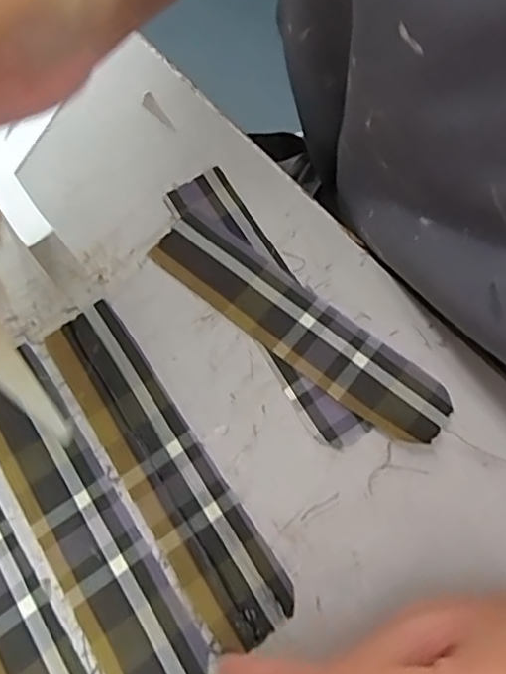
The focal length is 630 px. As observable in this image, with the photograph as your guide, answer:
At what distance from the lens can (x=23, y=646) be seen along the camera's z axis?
0.233 metres

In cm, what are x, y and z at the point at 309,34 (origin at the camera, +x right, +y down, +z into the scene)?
(2.5, -13.3, 25.9)

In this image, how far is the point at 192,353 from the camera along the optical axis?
0.272 m

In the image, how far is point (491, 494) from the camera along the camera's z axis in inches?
9.96

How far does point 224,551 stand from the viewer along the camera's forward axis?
0.246 meters

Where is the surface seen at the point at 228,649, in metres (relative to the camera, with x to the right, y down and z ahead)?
(-0.009, 0.104, 0.234)

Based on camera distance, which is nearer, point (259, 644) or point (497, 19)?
point (497, 19)

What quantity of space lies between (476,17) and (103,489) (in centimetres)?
21.1

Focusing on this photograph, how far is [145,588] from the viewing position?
0.241 metres

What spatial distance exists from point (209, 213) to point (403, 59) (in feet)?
0.402

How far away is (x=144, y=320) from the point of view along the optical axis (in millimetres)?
277

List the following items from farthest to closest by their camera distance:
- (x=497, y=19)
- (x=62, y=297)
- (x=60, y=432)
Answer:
(x=62, y=297) > (x=60, y=432) > (x=497, y=19)

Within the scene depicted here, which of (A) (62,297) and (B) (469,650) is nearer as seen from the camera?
(B) (469,650)

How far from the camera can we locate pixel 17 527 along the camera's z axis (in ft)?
0.811

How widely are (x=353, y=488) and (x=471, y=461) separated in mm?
48

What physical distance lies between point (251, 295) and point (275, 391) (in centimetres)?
4.4

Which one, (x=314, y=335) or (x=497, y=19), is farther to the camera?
(x=314, y=335)

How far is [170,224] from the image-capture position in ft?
0.962

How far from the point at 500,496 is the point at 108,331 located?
16.9 centimetres

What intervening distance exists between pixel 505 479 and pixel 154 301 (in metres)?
0.158

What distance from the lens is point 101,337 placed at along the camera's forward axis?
27.2 centimetres

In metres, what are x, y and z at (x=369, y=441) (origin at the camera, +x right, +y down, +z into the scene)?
(0.046, 0.039, 0.260)

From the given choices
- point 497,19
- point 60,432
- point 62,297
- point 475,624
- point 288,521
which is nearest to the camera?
point 497,19
